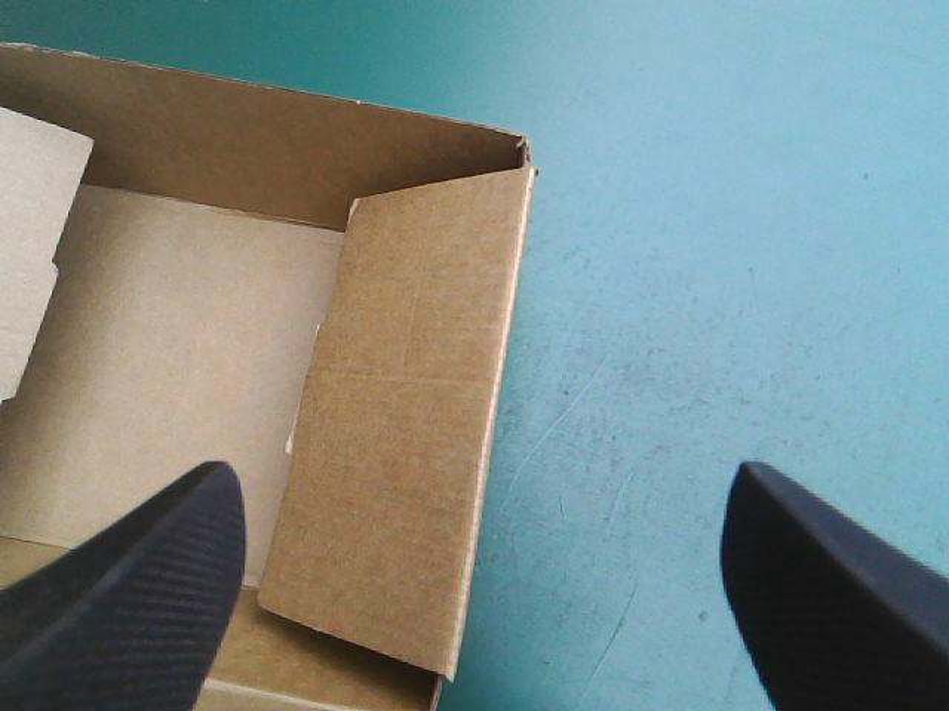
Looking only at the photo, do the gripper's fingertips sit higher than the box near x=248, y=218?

No.

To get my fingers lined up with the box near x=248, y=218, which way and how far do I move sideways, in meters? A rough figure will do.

0.12 meters left to line up with the box near x=248, y=218.

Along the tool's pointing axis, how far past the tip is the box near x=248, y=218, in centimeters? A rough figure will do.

It's 28 centimeters.

